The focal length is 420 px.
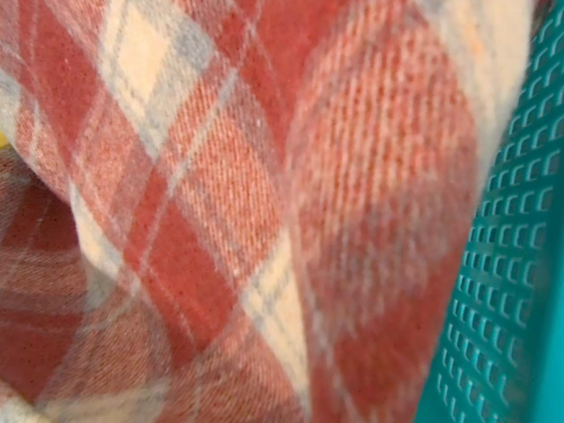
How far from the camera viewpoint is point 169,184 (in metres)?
0.151

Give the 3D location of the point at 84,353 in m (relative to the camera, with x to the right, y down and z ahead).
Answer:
(-0.074, 0.050, 0.176)

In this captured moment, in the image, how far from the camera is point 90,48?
0.159 m

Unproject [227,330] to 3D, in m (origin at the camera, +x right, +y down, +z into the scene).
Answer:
(-0.017, 0.036, 0.145)

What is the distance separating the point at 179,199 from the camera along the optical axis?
14.8 cm

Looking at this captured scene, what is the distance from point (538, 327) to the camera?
3.83 inches

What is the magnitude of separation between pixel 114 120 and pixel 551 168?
0.147 meters

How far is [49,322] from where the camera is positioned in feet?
0.639

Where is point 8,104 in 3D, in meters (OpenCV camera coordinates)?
(-0.127, -0.048, 0.216)

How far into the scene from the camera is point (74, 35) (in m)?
0.163

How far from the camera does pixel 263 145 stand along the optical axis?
12.1 centimetres

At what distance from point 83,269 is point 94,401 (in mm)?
74

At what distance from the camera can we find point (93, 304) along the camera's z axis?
19.6cm

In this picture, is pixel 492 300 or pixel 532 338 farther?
pixel 492 300

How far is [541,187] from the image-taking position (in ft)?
0.355

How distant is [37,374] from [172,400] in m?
0.058

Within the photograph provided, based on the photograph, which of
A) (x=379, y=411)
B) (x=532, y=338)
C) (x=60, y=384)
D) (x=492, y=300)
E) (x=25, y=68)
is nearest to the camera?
(x=379, y=411)

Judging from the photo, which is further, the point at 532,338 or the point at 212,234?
the point at 212,234

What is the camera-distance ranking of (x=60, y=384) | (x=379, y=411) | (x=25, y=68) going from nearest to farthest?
1. (x=379, y=411)
2. (x=60, y=384)
3. (x=25, y=68)

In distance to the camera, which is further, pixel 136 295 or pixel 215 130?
pixel 136 295

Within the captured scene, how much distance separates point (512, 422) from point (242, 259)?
3.37 inches

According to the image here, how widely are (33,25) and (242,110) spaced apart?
0.112 metres
